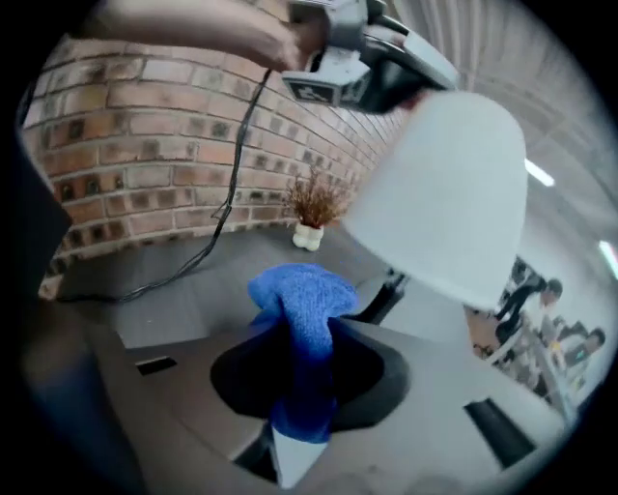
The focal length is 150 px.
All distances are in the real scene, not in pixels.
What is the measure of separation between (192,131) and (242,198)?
0.245 m

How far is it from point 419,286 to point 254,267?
588 millimetres

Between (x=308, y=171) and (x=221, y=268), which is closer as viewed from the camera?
(x=221, y=268)

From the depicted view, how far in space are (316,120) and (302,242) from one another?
46.5cm

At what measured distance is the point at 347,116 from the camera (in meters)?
0.530

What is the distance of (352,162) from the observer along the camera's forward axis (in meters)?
0.747

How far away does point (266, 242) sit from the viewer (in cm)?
46.3

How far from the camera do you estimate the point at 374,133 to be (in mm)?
733

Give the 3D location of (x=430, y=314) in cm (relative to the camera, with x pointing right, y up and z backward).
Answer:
(36.6, -21.2, -34.3)

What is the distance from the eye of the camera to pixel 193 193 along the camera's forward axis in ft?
1.062

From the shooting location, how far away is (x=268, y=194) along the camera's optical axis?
0.502m

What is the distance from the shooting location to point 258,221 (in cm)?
52.8

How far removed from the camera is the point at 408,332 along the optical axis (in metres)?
0.275

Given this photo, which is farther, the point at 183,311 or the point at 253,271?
the point at 253,271

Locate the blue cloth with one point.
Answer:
(304, 301)

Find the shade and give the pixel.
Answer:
(444, 194)

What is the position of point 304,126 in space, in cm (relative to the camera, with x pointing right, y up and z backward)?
(-1.8, 42.8, -43.8)

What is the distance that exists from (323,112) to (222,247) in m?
0.602
